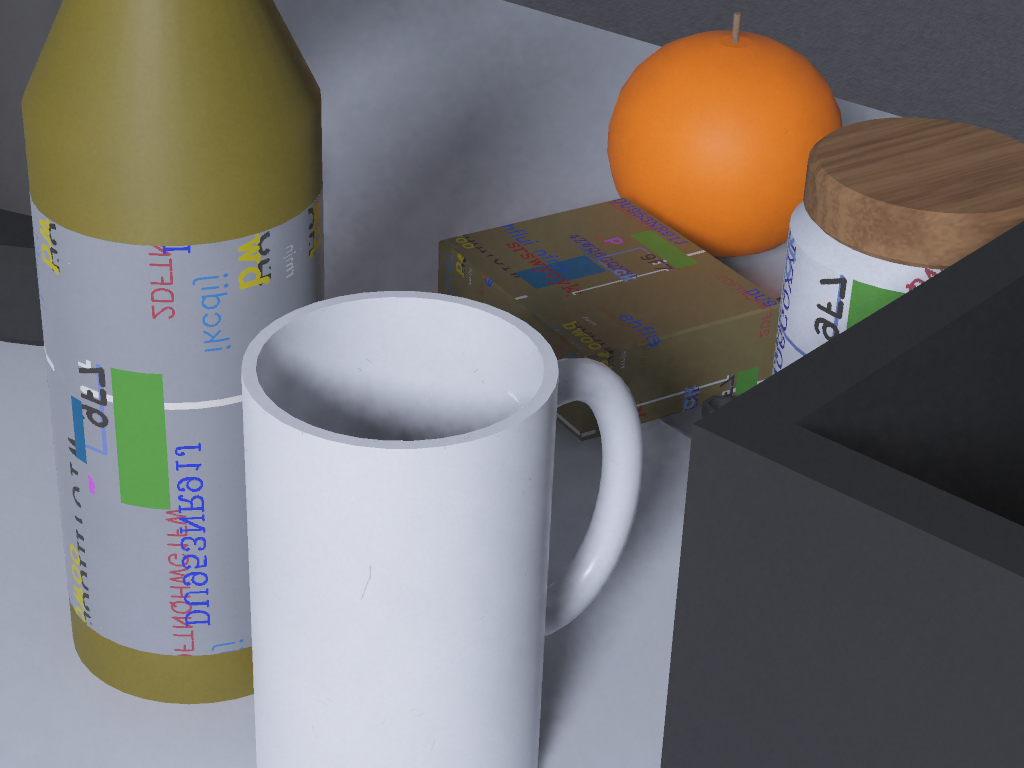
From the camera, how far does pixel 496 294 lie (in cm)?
62.2

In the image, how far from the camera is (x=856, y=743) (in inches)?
14.99

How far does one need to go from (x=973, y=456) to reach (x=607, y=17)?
321.1cm

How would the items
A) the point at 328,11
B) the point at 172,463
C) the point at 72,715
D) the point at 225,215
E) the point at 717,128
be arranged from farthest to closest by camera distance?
the point at 328,11
the point at 717,128
the point at 72,715
the point at 172,463
the point at 225,215

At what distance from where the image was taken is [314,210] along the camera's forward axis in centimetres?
44.9

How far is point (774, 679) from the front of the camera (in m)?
0.389

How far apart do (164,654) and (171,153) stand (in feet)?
0.432

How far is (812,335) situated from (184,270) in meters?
0.164

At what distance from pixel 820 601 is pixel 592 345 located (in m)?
0.225

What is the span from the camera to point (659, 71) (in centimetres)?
67.9

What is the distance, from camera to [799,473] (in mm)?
365

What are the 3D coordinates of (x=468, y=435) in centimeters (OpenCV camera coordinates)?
(-0.9, 1.0, 39.5)

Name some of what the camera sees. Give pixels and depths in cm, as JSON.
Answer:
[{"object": "mug", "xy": [415, 530], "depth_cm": 40.0}]

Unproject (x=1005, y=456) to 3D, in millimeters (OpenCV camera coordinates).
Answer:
(116, 17, 470)

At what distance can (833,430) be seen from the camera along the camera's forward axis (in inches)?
15.53

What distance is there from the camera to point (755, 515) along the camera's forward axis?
0.377m

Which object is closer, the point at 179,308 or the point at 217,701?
the point at 179,308

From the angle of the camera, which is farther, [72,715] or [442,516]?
[72,715]
